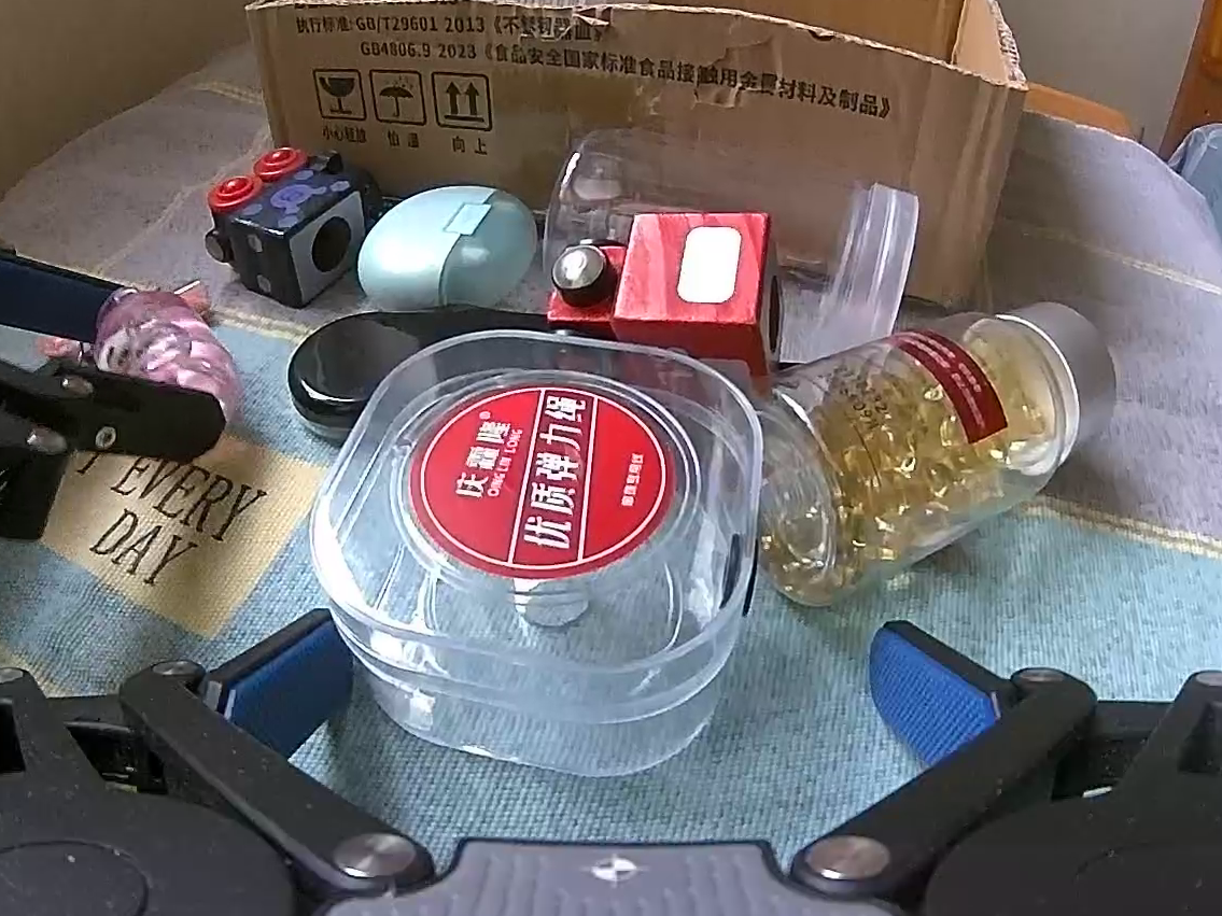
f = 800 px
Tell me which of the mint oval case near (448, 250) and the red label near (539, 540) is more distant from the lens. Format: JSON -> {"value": "mint oval case"}
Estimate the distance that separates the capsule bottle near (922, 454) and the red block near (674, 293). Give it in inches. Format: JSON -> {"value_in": 2.2}
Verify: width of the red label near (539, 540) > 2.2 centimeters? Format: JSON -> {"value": true}
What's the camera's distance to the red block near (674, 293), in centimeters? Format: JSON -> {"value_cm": 15.0}
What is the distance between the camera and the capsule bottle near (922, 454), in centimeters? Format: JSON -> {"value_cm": 14.1}
